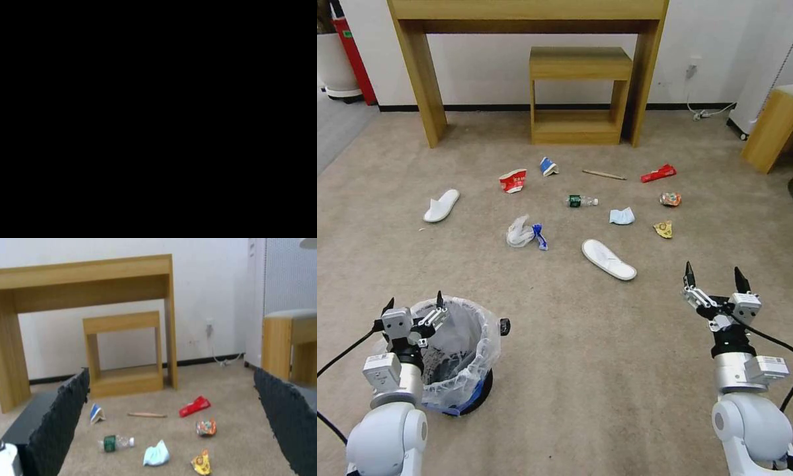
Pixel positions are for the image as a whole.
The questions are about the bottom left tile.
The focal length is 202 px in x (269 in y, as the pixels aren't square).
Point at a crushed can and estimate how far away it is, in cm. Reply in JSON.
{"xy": [206, 428], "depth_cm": 101.8}
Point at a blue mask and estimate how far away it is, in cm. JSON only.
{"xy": [156, 454], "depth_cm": 88.2}
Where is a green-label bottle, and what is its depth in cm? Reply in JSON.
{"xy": [116, 443], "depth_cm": 99.2}
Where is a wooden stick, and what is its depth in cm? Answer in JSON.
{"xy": [146, 415], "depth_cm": 126.7}
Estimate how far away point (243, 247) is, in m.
2.13
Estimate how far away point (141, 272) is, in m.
1.49
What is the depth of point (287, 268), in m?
1.63
